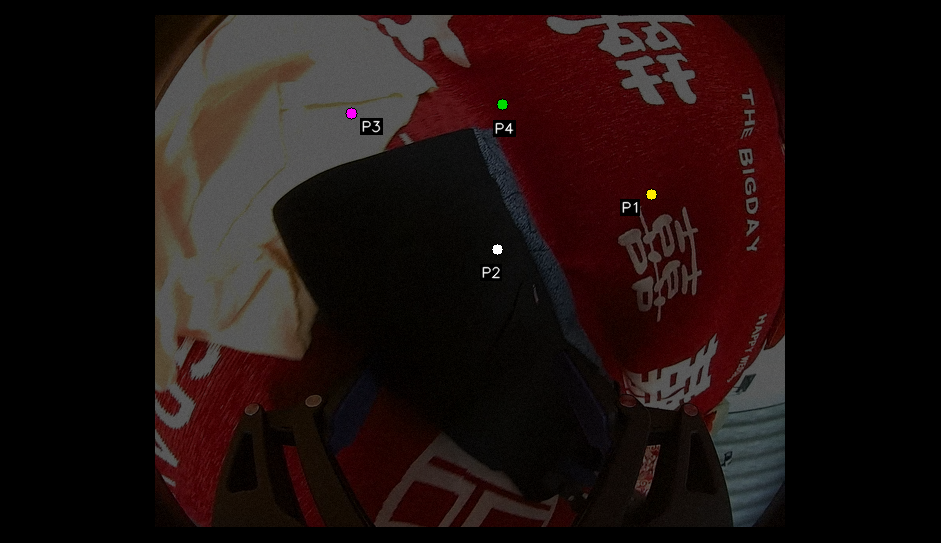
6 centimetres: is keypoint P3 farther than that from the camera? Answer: Yes.
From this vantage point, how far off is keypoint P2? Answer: 18.0 centimetres.
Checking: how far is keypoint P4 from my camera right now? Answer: 24.5 centimetres.
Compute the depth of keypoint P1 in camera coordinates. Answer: 25.5 centimetres.
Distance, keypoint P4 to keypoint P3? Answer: 20.6 centimetres.
